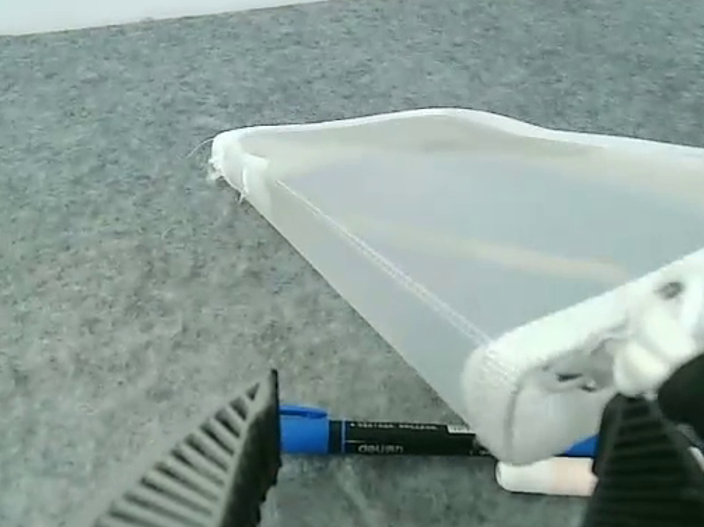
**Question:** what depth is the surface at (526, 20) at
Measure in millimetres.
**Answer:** I'd say 343 millimetres.

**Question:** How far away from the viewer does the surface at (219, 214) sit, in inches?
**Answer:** Depth: 10.1 inches.

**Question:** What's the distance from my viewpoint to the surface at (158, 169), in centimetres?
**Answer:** Looks like 27.1 centimetres.

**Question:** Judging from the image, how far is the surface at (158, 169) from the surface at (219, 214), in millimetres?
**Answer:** Straight line: 39 millimetres.

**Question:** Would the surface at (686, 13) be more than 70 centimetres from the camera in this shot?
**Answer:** No

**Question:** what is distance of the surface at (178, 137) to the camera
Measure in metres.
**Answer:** About 0.283 metres from the camera.

